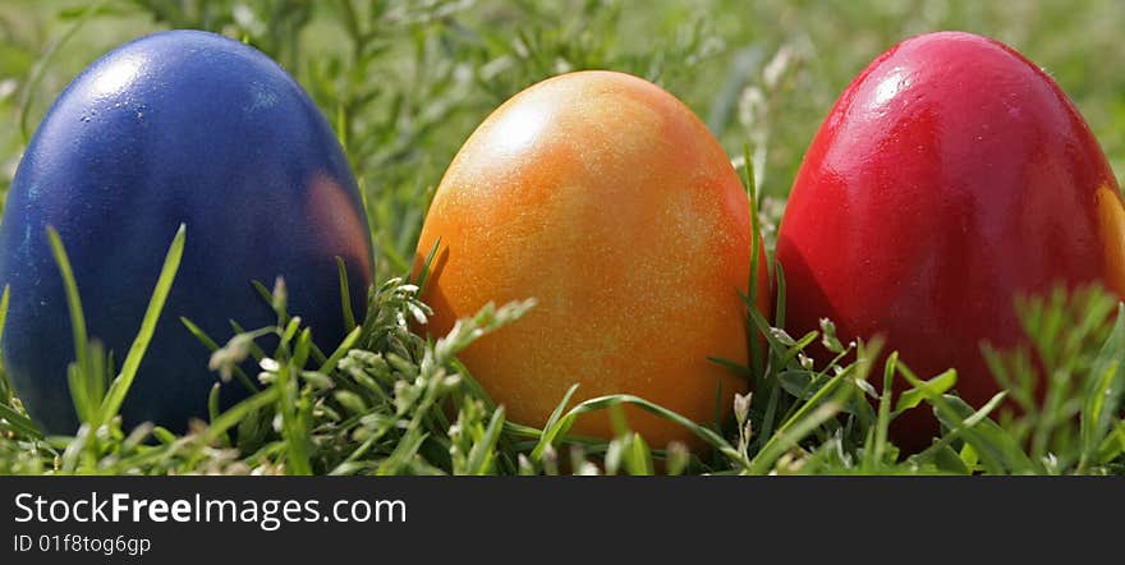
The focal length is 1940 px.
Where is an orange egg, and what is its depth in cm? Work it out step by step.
Location: (596, 253)
Opposite edges: (522, 92), (683, 440)
Size in pixels = sqrt((683 - 522)**2 + (440 - 92)**2) = 383 px
True size ~ 5.0 cm
Distance = focal length * true size / size in pixels = 1940 * 5.0 / 383 = 25.3 cm
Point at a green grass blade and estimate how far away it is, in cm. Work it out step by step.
Location: (145, 329)
Opposite edges: (106, 421), (186, 226)
Size in pixels = sqrt((186 - 106)**2 + (421 - 226)**2) = 211 px
True size ~ 2.6 cm
Distance = focal length * true size / size in pixels = 1940 * 2.6 / 211 = 23.9 cm
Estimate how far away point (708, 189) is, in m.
0.258
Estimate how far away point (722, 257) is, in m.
0.257
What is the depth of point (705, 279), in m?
0.255
